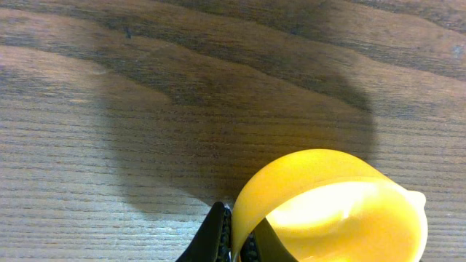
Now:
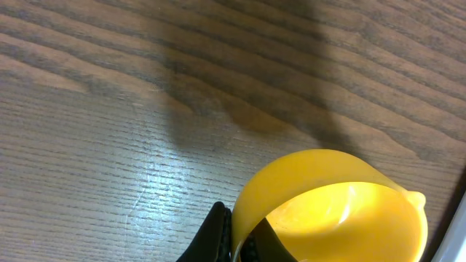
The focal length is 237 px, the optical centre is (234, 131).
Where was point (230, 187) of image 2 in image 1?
hidden
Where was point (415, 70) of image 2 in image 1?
out of view
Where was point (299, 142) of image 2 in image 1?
[353, 125]
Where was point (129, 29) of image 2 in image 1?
out of view
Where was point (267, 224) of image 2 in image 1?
on the gripper
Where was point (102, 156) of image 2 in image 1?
[47, 187]
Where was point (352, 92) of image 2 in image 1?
[445, 26]
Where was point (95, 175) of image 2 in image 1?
[44, 214]
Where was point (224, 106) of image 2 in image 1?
[222, 83]
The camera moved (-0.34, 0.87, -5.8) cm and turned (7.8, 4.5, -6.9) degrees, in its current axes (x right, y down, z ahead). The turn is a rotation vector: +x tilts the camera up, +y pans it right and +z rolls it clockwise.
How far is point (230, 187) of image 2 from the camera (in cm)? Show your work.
Same point in image 1: hidden, so can't triangulate
Depth ~ 15.3 cm
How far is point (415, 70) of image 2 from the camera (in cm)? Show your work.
Same point in image 1: out of view, so can't triangulate
Depth ~ 15.5 cm
